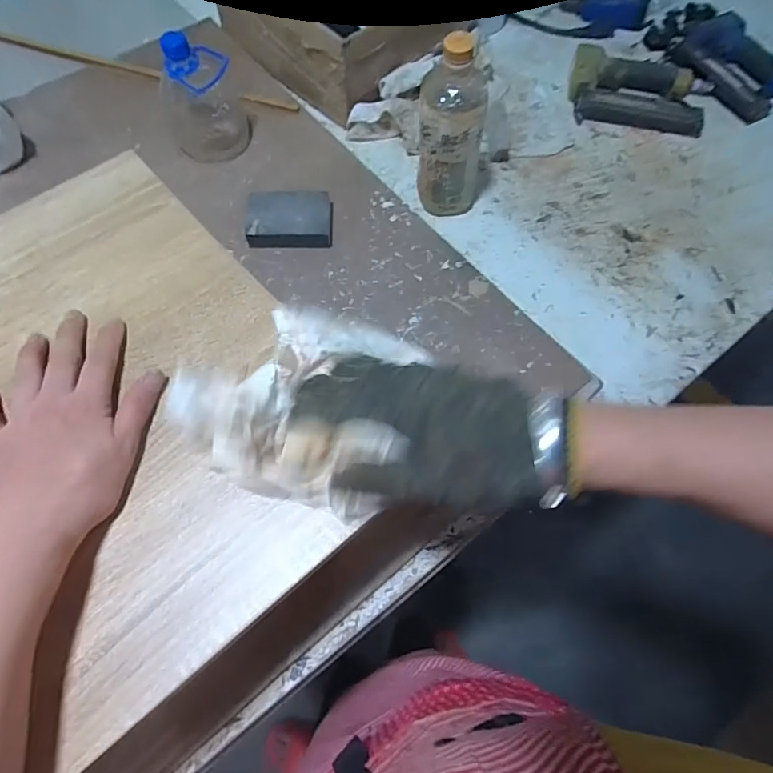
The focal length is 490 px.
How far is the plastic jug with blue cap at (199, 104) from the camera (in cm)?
61.2
